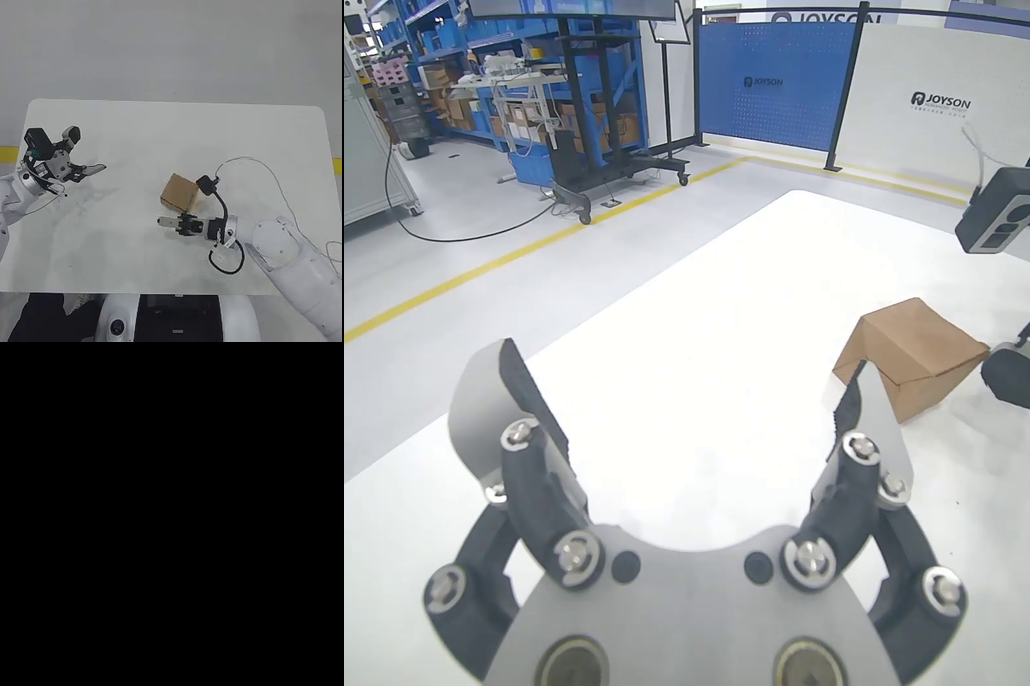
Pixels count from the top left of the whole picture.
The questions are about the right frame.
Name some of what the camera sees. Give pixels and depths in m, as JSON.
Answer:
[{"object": "carton", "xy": [909, 351], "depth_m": 0.249}]

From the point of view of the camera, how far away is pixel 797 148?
2.989m

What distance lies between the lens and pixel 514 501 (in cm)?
6.6

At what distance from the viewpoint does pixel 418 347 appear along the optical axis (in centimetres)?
119.6

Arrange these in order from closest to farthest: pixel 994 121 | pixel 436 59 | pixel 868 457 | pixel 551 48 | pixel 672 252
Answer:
1. pixel 868 457
2. pixel 672 252
3. pixel 994 121
4. pixel 551 48
5. pixel 436 59

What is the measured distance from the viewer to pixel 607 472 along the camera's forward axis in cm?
25.5

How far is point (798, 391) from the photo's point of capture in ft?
1.044

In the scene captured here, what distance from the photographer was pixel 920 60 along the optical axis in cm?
200.5

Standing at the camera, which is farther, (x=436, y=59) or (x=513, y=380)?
(x=436, y=59)

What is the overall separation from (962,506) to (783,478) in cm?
15.0

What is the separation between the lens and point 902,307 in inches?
11.32

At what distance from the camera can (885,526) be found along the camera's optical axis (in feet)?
0.250

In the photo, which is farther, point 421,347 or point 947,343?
point 421,347

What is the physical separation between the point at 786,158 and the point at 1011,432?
353.5 centimetres

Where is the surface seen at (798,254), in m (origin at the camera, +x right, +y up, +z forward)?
(0.188, 0.150, 0.519)

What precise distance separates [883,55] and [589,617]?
3.353 m

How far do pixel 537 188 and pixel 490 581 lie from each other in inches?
120.44

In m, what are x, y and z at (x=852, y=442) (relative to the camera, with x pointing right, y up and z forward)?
(0.045, -0.027, 0.082)
